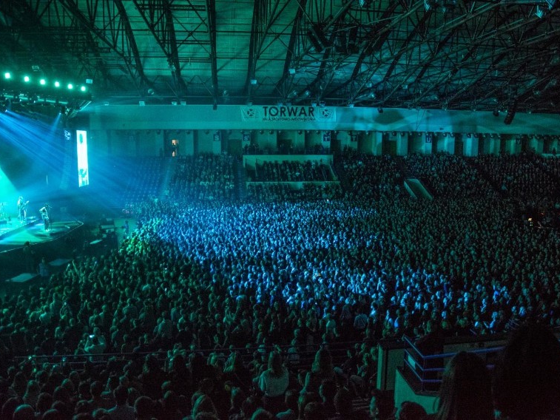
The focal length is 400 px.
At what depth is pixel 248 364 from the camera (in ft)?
19.1

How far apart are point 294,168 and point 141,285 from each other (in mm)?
19542

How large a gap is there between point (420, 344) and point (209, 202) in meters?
18.6

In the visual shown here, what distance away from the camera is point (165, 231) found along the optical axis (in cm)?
1438

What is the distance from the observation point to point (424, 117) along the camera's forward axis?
30396mm

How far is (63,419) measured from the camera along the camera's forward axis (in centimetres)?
311

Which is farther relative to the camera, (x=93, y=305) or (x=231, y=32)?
(x=231, y=32)

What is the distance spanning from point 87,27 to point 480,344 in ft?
53.9

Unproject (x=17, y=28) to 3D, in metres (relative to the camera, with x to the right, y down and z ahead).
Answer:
(-9.14, -6.32, 14.09)

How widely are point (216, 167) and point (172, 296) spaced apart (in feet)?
64.8

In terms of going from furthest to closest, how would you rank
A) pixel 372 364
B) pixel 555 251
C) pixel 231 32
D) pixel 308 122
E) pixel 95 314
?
pixel 308 122 → pixel 231 32 → pixel 555 251 → pixel 95 314 → pixel 372 364

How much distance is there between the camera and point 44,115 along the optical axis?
18385 mm

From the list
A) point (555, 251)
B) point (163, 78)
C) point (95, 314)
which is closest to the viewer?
point (95, 314)

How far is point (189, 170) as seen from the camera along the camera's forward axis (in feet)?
87.2

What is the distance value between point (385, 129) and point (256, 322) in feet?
83.7

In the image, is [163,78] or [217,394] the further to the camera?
[163,78]

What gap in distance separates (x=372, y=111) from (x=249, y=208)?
1522 centimetres

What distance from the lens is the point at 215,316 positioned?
7.06m

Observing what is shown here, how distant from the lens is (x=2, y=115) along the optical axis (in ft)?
55.7

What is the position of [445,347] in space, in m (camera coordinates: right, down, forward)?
(2.14, 1.78, 5.22)

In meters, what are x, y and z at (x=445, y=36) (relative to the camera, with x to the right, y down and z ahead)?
(7.39, -7.74, 18.04)

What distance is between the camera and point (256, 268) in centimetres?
1004

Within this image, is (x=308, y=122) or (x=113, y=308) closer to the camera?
(x=113, y=308)
